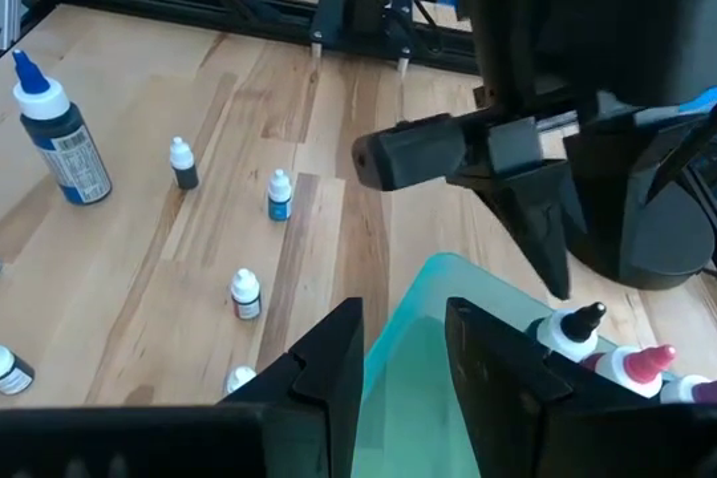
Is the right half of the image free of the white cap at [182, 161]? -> Yes
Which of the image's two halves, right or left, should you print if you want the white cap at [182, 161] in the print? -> Left
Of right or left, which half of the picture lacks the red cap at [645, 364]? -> Left
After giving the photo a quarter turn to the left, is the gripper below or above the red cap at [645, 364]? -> Below
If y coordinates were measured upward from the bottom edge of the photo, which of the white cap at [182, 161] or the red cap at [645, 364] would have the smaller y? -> The red cap
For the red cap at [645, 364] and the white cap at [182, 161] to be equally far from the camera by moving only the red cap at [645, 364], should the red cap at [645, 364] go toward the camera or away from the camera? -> Away from the camera
